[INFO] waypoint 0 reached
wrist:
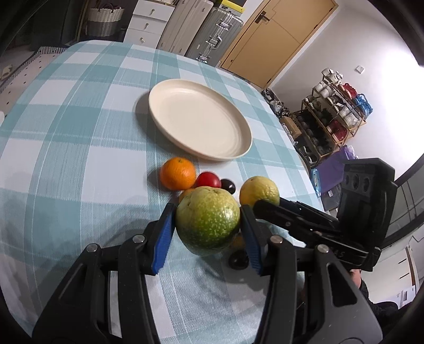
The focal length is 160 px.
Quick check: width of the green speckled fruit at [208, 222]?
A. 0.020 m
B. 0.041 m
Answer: B
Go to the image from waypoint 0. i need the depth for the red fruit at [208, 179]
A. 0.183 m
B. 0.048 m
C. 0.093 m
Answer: A
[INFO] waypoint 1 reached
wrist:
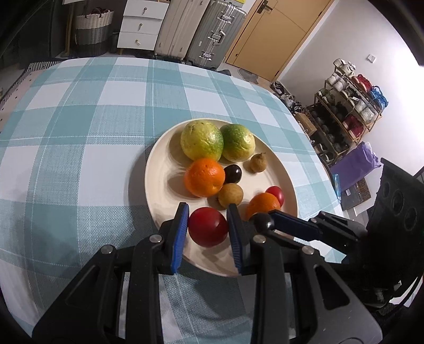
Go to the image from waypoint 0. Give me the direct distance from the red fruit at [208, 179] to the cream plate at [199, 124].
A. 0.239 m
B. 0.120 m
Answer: B
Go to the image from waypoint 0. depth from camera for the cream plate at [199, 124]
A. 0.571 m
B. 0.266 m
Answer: B
